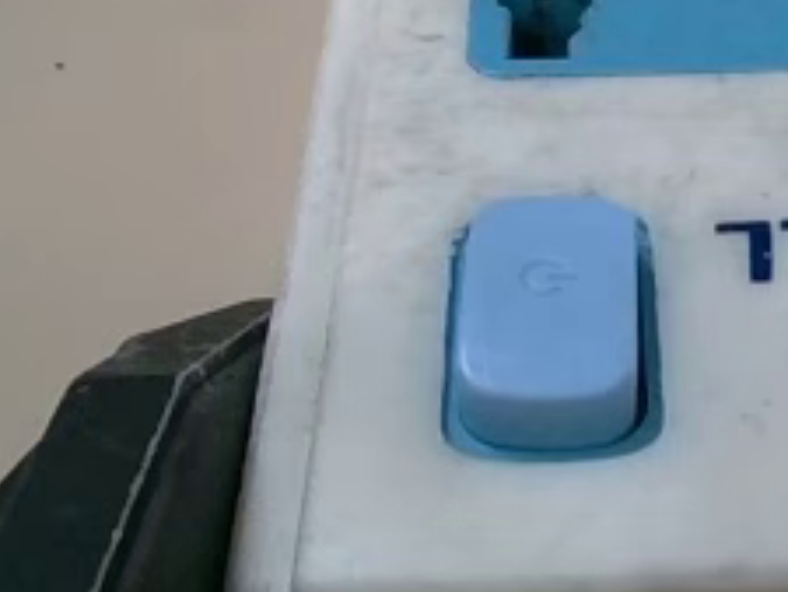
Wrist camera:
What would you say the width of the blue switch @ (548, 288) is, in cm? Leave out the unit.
1.0
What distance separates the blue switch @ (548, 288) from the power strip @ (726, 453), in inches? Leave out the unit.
0.5
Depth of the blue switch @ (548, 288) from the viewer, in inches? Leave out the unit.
3.1
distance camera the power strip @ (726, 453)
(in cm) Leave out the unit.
7.4
